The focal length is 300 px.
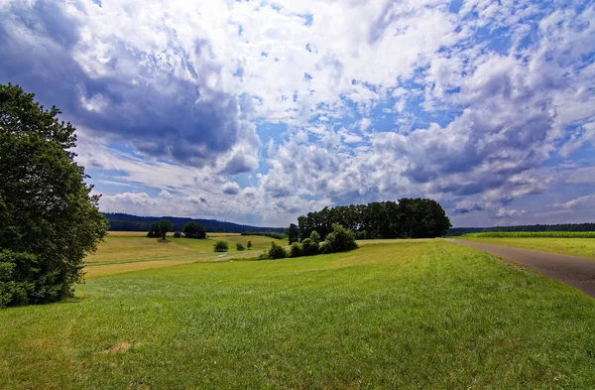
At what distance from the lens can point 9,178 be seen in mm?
18250

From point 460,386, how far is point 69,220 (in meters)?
24.1

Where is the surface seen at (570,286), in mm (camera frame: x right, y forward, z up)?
(15655, 17031, -5228)

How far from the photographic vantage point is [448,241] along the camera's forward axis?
78.2 m

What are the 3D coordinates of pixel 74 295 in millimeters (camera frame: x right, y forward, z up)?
(-17754, 23703, -7988)

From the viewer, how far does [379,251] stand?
66.9 meters

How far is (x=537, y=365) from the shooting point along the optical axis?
26.7 ft

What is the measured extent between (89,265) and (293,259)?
5084cm

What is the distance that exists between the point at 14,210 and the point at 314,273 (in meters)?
25.3

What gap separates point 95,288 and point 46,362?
2612 centimetres

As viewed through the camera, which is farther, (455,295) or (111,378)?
(455,295)

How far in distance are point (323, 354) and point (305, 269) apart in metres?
34.8

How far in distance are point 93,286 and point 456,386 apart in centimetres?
3734

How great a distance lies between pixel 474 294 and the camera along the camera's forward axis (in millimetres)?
16031

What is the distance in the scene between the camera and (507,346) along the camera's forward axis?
9.32m

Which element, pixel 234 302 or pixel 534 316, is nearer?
pixel 534 316

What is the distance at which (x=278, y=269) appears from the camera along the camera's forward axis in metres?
46.5

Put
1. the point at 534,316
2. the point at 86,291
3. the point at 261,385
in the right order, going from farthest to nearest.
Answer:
the point at 86,291, the point at 534,316, the point at 261,385

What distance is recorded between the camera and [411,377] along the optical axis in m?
7.95

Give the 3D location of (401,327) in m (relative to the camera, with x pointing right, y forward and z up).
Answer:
(3.97, 11.40, -5.10)

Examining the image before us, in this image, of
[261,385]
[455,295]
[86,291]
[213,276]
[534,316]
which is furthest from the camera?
[213,276]

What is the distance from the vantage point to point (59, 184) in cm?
1936

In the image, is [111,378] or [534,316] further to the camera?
[534,316]
